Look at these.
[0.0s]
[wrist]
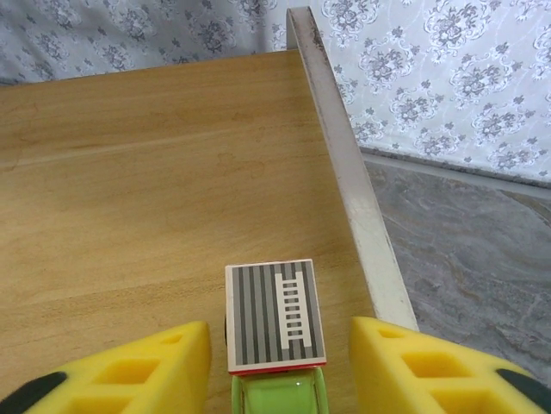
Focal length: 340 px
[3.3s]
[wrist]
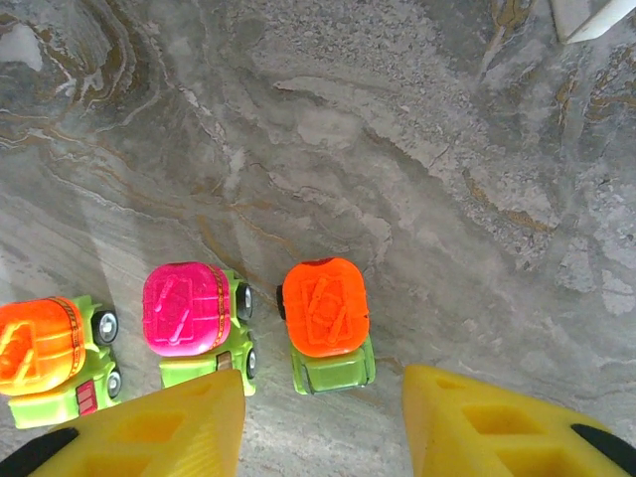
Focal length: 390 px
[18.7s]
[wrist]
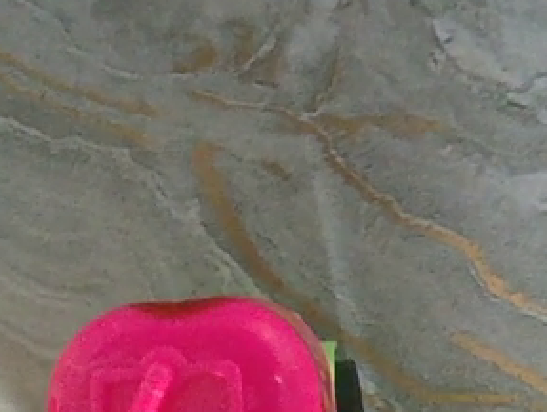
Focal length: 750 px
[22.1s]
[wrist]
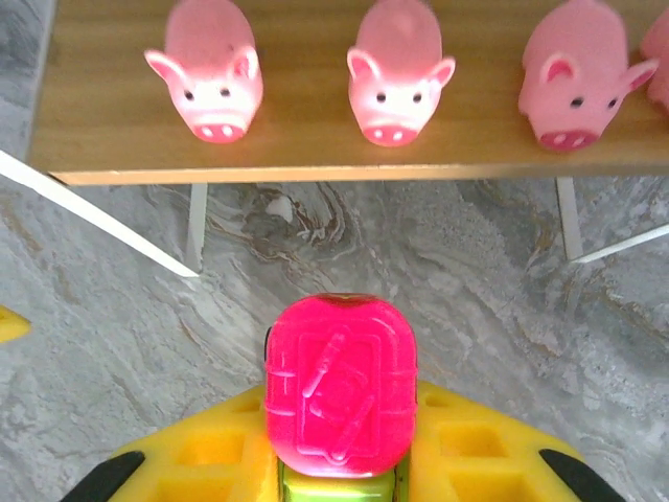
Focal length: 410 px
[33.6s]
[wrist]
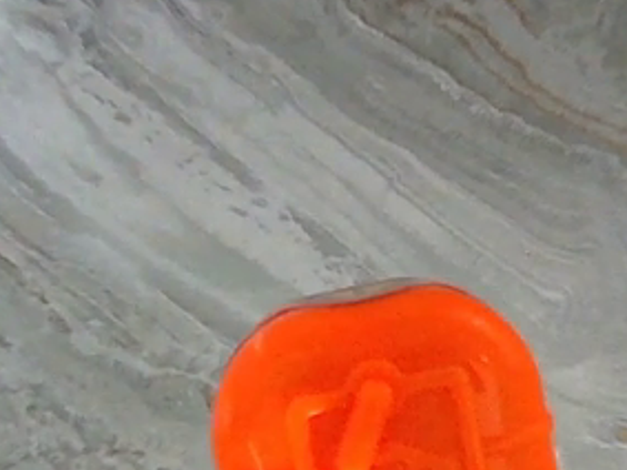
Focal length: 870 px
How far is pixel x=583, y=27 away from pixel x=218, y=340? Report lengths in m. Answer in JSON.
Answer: {"result_m": 0.088}
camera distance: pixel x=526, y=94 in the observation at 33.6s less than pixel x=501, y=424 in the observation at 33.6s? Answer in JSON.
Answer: {"result": false}
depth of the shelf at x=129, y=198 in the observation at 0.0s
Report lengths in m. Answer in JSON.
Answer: {"result_m": 0.149}
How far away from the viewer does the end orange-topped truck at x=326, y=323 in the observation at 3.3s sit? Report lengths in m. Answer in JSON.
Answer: {"result_m": 0.114}
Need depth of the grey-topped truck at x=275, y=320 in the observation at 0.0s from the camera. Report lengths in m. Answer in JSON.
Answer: {"result_m": 0.091}
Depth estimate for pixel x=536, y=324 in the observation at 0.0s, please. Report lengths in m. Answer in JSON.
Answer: {"result_m": 0.440}
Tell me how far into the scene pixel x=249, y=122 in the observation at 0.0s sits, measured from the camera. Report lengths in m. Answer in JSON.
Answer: {"result_m": 0.168}
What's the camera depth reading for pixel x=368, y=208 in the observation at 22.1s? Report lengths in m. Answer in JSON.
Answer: {"result_m": 0.311}
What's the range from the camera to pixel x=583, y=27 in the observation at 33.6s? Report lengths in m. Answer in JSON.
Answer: {"result_m": 0.156}
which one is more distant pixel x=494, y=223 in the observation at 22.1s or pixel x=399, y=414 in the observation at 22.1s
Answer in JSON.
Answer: {"result": "pixel x=494, y=223 in the observation at 22.1s"}
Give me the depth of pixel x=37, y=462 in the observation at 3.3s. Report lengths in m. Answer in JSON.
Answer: {"result_m": 0.056}
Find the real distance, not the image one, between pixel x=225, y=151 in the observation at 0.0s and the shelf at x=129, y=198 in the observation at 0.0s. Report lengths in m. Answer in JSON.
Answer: {"result_m": 0.048}
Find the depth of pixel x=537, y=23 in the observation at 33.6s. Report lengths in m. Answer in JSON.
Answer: {"result_m": 0.157}
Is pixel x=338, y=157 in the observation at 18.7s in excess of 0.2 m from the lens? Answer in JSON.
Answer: {"result": false}
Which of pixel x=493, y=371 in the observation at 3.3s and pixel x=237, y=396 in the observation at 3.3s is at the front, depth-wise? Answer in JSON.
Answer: {"result": "pixel x=237, y=396 in the observation at 3.3s"}
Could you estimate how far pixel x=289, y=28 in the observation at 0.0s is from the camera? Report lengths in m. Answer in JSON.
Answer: {"result_m": 0.176}
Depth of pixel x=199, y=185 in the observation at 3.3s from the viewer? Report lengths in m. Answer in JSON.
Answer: {"result_m": 0.154}
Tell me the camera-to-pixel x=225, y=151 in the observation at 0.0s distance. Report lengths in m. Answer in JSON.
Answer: {"result_m": 0.161}
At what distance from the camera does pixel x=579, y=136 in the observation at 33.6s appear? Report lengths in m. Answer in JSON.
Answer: {"result_m": 0.155}
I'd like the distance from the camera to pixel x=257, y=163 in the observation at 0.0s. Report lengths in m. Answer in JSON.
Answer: {"result_m": 0.157}
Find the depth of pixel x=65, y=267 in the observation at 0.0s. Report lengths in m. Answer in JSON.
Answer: {"result_m": 0.135}
